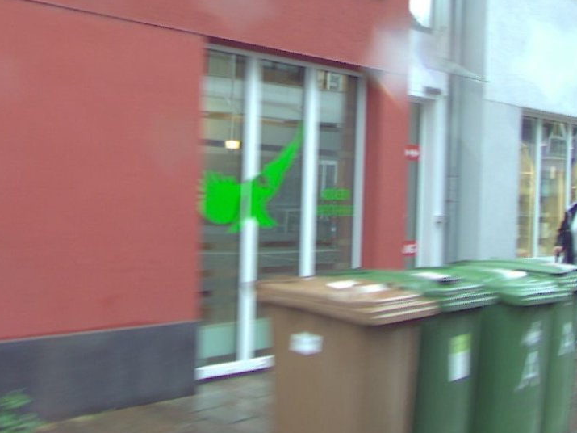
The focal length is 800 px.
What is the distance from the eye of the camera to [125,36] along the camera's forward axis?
5.07 m

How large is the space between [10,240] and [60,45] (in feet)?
3.91

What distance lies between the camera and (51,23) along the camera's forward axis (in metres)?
4.62

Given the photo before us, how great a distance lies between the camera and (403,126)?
7.59 m

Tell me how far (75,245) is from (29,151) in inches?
25.8

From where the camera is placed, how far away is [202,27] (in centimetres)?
563

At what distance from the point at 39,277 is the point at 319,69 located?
3243mm

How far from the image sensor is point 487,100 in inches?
346

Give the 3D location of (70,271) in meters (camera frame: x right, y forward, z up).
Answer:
(-1.33, 4.80, -0.33)

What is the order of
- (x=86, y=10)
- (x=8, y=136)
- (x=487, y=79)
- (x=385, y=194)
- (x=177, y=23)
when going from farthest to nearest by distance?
(x=487, y=79)
(x=385, y=194)
(x=177, y=23)
(x=86, y=10)
(x=8, y=136)

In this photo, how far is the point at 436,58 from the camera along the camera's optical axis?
870 centimetres

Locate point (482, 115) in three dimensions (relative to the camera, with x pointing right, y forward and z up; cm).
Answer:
(189, 879, 98)

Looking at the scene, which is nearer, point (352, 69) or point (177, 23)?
point (177, 23)

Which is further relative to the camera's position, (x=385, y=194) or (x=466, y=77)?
(x=466, y=77)

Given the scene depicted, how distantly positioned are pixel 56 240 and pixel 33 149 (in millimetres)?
557

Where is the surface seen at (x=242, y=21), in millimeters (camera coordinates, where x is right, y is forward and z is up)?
(-341, 5928, 1371)

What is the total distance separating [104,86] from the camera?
16.3 ft

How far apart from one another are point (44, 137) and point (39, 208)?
410 mm

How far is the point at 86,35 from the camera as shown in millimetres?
4825

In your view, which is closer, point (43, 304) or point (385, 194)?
point (43, 304)

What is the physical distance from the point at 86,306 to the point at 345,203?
312 cm

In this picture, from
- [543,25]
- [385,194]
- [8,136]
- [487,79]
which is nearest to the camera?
[8,136]

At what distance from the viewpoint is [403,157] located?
25.0ft
